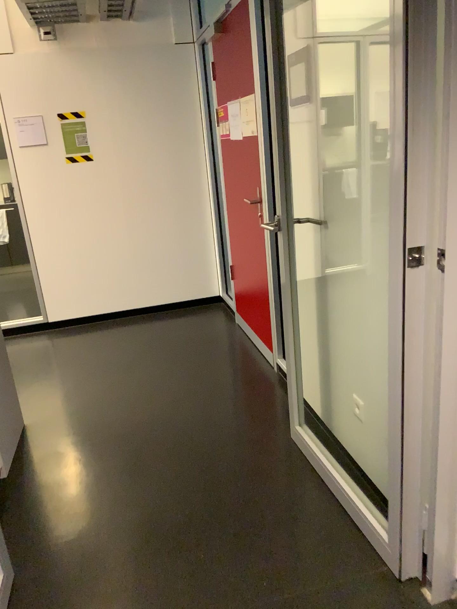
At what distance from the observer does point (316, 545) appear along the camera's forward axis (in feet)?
5.86

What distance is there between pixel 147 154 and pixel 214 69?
104 centimetres

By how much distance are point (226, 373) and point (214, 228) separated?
5.24 ft

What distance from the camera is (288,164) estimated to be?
2.09 meters

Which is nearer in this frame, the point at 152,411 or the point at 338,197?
the point at 338,197

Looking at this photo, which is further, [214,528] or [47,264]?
[47,264]

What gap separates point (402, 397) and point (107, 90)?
3.44 metres

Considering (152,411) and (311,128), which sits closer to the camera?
(311,128)

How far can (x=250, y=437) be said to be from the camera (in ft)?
8.13

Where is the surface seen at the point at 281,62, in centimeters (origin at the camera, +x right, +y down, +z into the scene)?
(20, -90, 193)

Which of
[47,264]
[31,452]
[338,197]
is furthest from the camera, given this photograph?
[47,264]

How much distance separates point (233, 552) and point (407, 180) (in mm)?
1365

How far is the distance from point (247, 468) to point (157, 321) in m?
2.21

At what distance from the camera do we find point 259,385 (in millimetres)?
2982

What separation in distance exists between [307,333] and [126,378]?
1345 mm

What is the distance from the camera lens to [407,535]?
1547 mm

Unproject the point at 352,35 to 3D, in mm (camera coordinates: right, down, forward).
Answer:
(394, -828, 1600)

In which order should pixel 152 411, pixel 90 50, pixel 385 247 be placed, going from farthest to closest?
pixel 90 50 → pixel 152 411 → pixel 385 247

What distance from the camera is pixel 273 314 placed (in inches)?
117

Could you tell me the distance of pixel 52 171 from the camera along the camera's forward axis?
157 inches

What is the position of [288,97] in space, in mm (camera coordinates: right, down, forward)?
(253, -836, 2113)

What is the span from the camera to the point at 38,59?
3.76 m

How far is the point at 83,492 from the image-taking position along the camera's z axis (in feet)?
7.12
